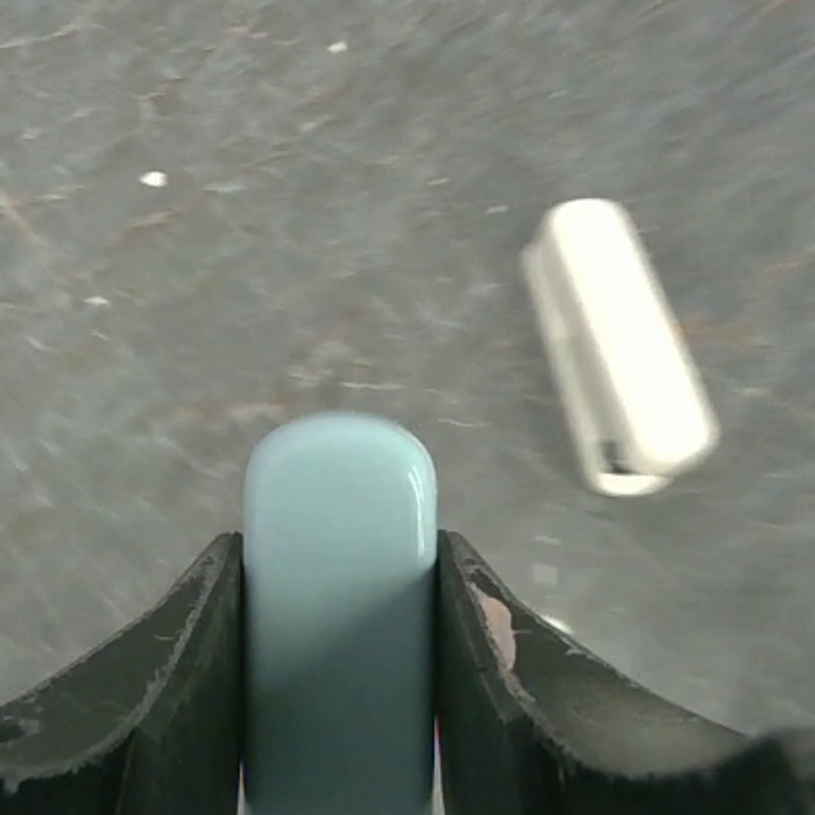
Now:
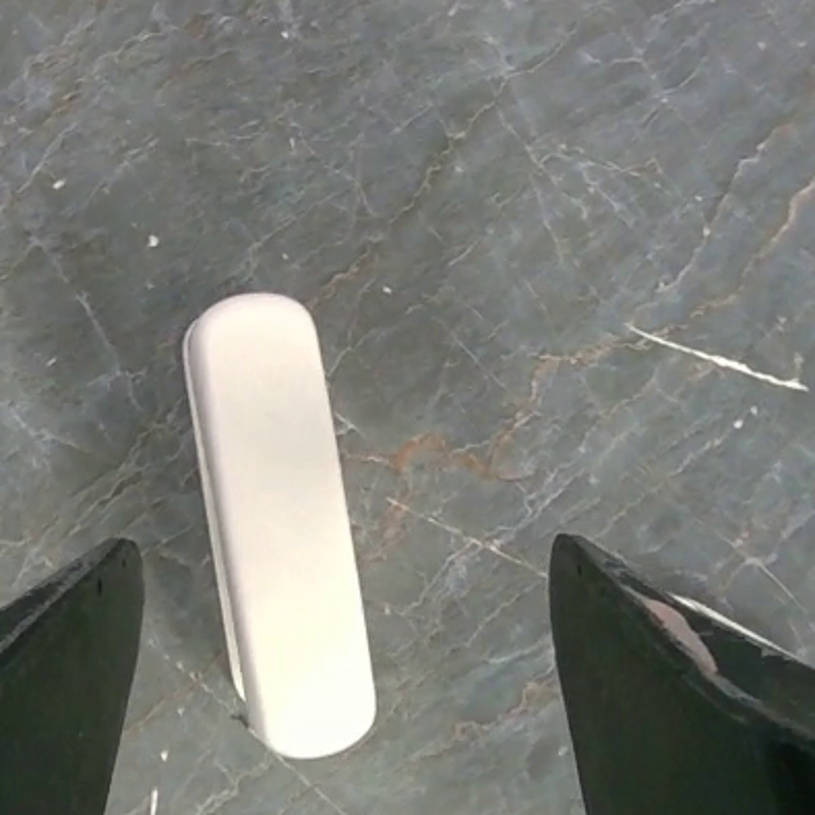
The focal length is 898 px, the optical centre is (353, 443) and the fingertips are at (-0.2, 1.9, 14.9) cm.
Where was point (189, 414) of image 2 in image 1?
[533, 307]
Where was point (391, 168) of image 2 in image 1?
[633, 160]
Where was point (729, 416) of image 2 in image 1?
out of view
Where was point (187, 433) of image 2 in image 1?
[532, 318]
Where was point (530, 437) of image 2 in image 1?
[767, 318]
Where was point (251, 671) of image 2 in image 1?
[623, 422]
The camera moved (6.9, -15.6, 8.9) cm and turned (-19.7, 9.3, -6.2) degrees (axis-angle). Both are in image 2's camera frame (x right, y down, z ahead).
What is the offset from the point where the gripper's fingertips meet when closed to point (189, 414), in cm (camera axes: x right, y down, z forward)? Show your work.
Match in image 1: (533, 307)
Lens distortion: small
Without the rotation = (533, 307) rotated by (19.7, -9.3, 6.2) degrees = (429, -18)
Parallax in y = -18 − 414 = -432 px
Pixels from centre = -18 − 443 = -461 px
Depth = (focal length × move down − pixels from centre × move ahead) ÷ parallax = (898 × (-15.6) − (-461) × 8.9) ÷ (-432) = (-14008.8 − (-4102.9)) ÷ (-432) = -9905.9 ÷ (-432) = 22.9 cm
Right of the camera = (x − centre x) × depth ÷ focal length = (189 − 353) × 22.9 ÷ 898 = -4.2 cm
Down from the camera = (y − centre y) × depth ÷ focal length = (414 − 443) × 22.9 ÷ 898 = -0.7 cm
Offset = (right, down, depth) − fingertips = (-4.2, -0.7, 22.9) − (-0.2, 1.9, 14.9) = (-4.0, -2.6, 8.0) cm
Between the fingers? no
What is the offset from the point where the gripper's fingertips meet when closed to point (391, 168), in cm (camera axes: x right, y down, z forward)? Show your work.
Match in image 1: (633, 160)
Lens distortion: small
Without the rotation = (633, 160) rotated by (19.7, -9.3, 6.2) degrees = (565, -183)
Parallax in y = -183 − 168 = -351 px
Pixels from centre = -183 − 443 = -626 px
Depth = (focal length × move down − pixels from centre × move ahead) ÷ parallax = (898 × (-15.6) − (-626) × 8.9) ÷ (-351) = (-14008.8 − (-5571.4)) ÷ (-351) = -8437.4 ÷ (-351) = 24.0 cm
Right of the camera = (x − centre x) × depth ÷ focal length = (391 − 353) × 24.0 ÷ 898 = 1.0 cm
Down from the camera = (y − centre y) × depth ÷ focal length = (168 − 443) × 24.0 ÷ 898 = -7.3 cm
Offset = (right, down, depth) − fingertips = (1.0, -7.3, 24.0) − (-0.2, 1.9, 14.9) = (1.2, -9.2, 9.1) cm
Between the fingers? no
